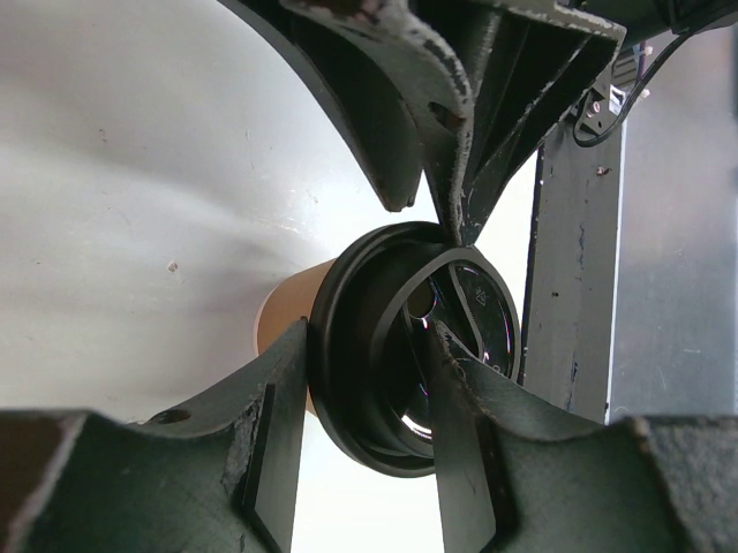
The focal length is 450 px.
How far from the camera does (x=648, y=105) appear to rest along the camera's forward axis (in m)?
0.476

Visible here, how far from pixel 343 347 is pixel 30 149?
14.4 cm

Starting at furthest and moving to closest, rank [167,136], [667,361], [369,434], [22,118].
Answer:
[667,361] > [167,136] > [22,118] > [369,434]

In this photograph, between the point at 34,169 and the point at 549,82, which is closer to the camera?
the point at 549,82

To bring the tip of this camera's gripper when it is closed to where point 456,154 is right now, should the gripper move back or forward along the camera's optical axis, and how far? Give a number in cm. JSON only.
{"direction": "back", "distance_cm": 3.1}

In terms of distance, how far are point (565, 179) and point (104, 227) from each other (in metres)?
0.339

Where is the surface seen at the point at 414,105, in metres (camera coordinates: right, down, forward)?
(0.010, -0.043, 0.109)

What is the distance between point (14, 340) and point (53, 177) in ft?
0.207

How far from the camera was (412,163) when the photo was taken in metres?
0.172

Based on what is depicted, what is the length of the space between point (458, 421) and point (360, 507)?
0.186 metres

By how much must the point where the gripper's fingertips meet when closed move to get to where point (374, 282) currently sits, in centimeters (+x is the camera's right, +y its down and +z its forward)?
(0.2, -1.7, -1.0)

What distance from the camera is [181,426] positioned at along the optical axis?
0.068 m

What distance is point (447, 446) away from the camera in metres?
0.104

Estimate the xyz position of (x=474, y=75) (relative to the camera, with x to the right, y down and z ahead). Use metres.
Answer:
(0.022, -0.045, 0.098)

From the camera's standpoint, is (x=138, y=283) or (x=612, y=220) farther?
(x=612, y=220)

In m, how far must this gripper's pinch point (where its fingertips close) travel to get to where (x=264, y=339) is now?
0.075

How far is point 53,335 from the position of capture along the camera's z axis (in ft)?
0.562

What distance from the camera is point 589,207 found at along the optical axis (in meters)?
0.392

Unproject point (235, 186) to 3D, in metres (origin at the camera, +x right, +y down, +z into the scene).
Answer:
(-0.066, -0.045, 0.216)

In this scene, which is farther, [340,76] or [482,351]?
[482,351]

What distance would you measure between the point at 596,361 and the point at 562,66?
331mm

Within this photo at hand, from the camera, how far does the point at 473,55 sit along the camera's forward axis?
0.299 ft

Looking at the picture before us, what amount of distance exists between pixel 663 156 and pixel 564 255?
0.775 ft

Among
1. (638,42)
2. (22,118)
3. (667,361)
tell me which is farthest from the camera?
(667,361)

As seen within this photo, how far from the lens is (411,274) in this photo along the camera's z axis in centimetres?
13.5

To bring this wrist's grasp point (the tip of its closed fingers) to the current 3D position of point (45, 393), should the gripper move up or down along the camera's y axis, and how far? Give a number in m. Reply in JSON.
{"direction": "down", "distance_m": 0.025}

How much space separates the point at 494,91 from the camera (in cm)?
12.0
